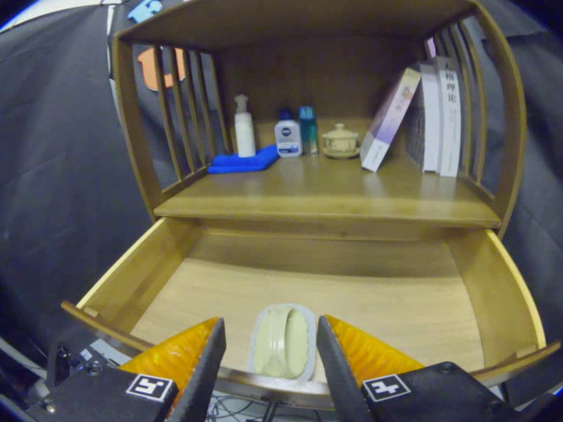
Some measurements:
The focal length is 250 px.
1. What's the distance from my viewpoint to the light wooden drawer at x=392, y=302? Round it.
About 0.28 m.
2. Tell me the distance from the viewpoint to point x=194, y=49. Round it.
Looks like 0.43 m.
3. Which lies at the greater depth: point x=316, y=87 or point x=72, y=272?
The more distant is point x=72, y=272.
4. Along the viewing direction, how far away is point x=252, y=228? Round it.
I'd estimate 0.47 m.
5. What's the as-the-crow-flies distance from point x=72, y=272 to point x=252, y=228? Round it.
That's roughly 1.08 m.
